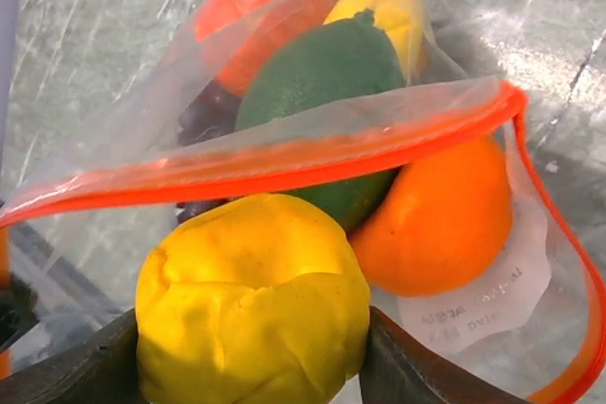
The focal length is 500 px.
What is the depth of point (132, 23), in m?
0.40
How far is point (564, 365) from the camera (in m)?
0.24
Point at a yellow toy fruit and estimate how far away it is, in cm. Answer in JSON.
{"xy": [254, 290], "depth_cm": 11.5}
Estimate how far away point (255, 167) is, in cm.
10.9
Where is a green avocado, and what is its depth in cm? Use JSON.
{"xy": [344, 60], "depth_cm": 17.3}
